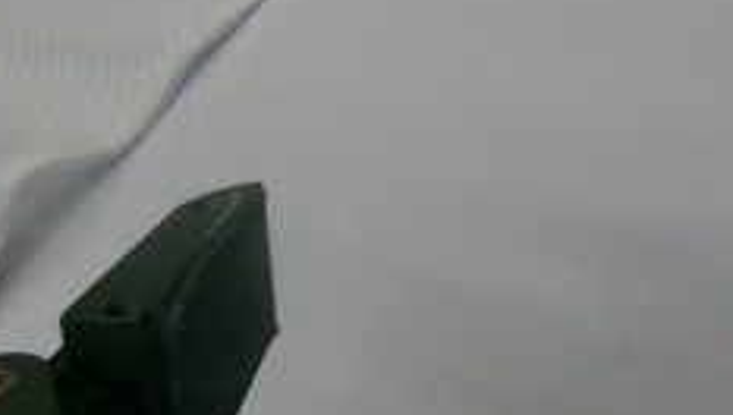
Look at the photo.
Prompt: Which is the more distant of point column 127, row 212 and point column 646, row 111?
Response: Point column 127, row 212.

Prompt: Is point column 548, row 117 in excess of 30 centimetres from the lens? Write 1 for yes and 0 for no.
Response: 0

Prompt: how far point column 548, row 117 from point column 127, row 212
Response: 12.4 centimetres.

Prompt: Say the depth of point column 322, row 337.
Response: 16.1 centimetres.

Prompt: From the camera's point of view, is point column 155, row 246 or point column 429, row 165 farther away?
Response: Point column 429, row 165.

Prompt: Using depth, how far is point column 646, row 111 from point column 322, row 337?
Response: 10.6 centimetres.

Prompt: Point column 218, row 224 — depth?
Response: 8.8 centimetres.

